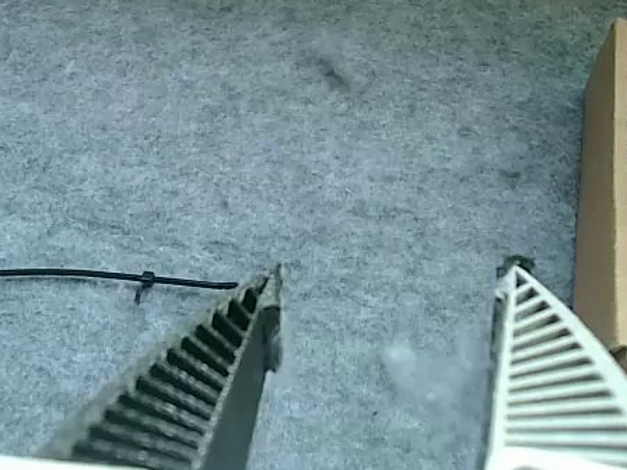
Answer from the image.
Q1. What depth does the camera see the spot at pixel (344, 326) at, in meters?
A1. 0.231 m

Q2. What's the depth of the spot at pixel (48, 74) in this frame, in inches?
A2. 11.4 in

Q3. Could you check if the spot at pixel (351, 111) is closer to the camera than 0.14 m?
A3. No

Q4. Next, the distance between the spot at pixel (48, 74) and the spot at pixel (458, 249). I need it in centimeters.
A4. 20.2 cm

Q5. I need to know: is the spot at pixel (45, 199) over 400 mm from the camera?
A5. No

